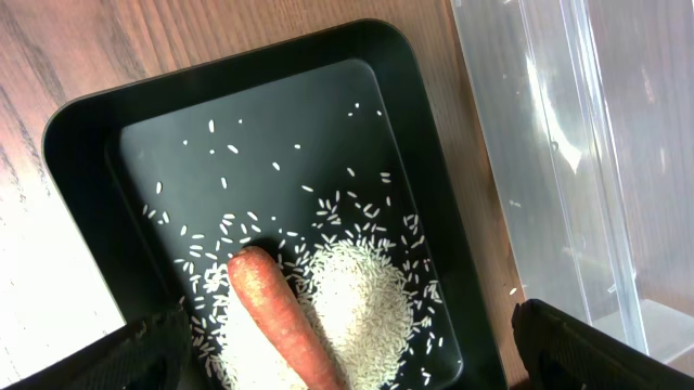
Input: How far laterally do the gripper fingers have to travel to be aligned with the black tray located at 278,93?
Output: 0.043 metres left
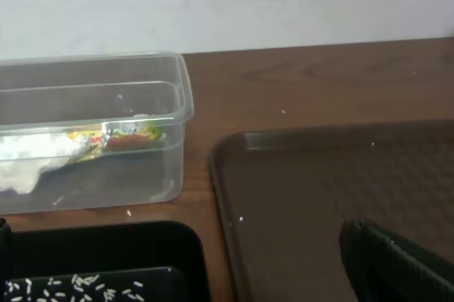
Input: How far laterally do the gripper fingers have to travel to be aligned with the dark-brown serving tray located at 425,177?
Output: 0.241 metres right
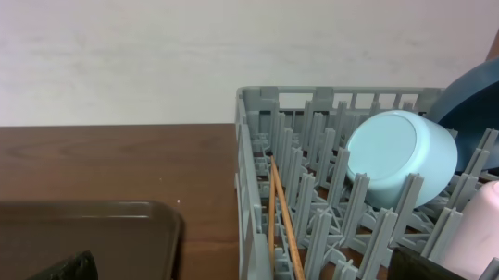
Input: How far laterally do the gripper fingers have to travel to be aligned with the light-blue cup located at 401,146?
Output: 0.173 metres right
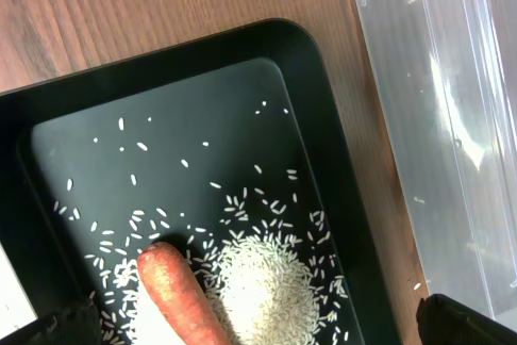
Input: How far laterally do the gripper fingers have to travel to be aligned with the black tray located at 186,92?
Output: 0.043 metres left
